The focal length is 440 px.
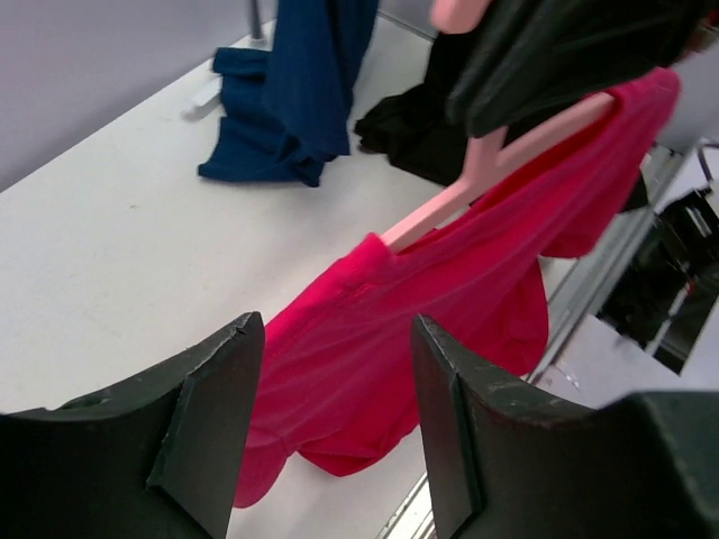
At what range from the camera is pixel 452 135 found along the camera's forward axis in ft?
2.257

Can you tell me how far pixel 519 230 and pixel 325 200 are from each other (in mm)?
413

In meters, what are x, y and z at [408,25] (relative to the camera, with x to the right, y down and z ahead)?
(0.113, -0.488, 0.859)

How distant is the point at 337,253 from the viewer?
1.985 feet

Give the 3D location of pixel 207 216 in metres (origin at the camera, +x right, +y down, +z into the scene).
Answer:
(-0.207, -0.083, 0.632)

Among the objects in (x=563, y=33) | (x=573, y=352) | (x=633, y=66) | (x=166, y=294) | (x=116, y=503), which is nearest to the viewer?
(x=116, y=503)

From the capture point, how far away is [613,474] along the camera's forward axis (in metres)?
0.039

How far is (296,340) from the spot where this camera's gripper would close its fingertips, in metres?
0.069

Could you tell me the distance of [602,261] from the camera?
601mm

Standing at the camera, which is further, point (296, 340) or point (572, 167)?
point (572, 167)

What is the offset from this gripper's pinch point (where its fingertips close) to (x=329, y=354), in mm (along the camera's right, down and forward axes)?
(-7, 29, 104)

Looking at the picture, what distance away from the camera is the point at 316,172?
0.648 meters

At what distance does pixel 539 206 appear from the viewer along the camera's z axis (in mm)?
265

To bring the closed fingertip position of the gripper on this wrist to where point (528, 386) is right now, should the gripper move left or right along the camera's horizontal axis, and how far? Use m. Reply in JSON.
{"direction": "right", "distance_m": 0.040}

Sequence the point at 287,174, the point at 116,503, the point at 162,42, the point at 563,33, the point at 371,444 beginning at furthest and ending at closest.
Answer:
the point at 162,42, the point at 287,174, the point at 371,444, the point at 563,33, the point at 116,503

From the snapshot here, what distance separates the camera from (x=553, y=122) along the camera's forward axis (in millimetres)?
212

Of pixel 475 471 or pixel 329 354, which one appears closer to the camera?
pixel 475 471

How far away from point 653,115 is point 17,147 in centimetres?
78.3

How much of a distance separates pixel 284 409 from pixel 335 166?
1.554 feet

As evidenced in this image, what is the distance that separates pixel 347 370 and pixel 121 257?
447mm

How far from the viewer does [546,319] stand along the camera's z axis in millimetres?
538

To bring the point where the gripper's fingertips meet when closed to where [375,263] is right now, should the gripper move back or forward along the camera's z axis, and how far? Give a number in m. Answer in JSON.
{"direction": "forward", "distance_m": 0.050}

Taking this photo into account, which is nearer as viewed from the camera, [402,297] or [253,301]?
[402,297]

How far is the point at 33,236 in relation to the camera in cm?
61.5

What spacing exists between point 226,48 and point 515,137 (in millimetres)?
702

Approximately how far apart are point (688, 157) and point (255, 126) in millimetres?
679

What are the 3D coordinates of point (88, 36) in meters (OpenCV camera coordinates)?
(-0.382, -0.345, 0.633)
